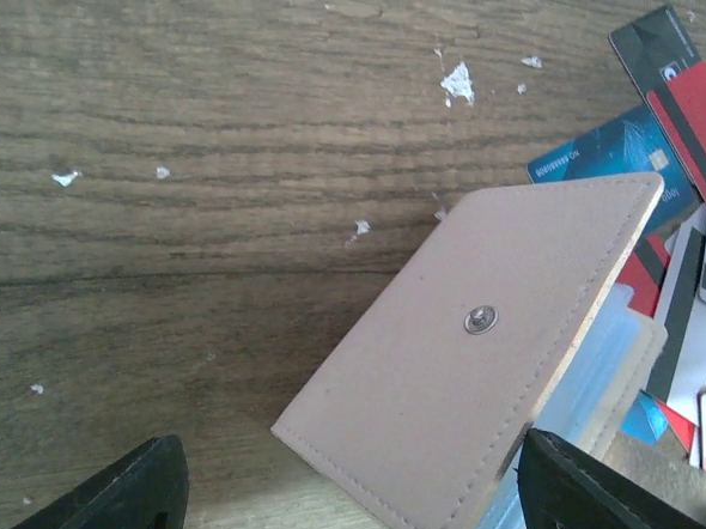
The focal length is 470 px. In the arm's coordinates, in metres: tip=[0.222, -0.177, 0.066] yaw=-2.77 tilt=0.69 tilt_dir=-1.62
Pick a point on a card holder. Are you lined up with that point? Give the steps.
Card holder: pixel (415, 413)
Where the gripper would land if it went straight down: (330, 450)
Gap right in the image ≈ 0.016 m
Gap up in the image ≈ 0.009 m
Image right, in the arm's axes = (cos(yaw), sin(yaw)) = (cos(-2.77), sin(-2.77)) = (-0.932, -0.363)
Image up, in the arm's axes = (-sin(yaw), cos(yaw)) = (0.363, -0.932)
Move = gap right * image right + gap up * image up = 0.016 * (-0.932, -0.363) + 0.009 * (0.363, -0.932) = (-0.012, -0.014) m
Goal = tip + move = (0.222, -0.177) + (-0.012, -0.014) = (0.210, -0.191) m
Length of the move = sqrt((-0.012)^2 + (-0.014)^2) = 0.018 m
Lined up (within 0.02 m)? 0.018 < 0.02, so yes
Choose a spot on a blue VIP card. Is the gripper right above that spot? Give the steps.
Blue VIP card: pixel (628, 144)
Where the gripper would land if it went straight down: (330, 450)
Gap right in the image ≈ 0.154 m
Gap up in the image ≈ 0.123 m
Image right, in the arm's axes = (cos(yaw), sin(yaw)) = (cos(-2.77), sin(-2.77)) = (-0.932, -0.363)
Image up, in the arm's axes = (-sin(yaw), cos(yaw)) = (0.363, -0.932)
Move = gap right * image right + gap up * image up = 0.154 * (-0.932, -0.363) + 0.123 * (0.363, -0.932) = (-0.099, -0.171) m
Goal = tip + move = (0.222, -0.177) + (-0.099, -0.171) = (0.123, -0.348) m
Length of the move = sqrt((-0.099)^2 + (-0.171)^2) = 0.198 m
Lined up (within 0.02 m)? 0.198 >= 0.02, so no
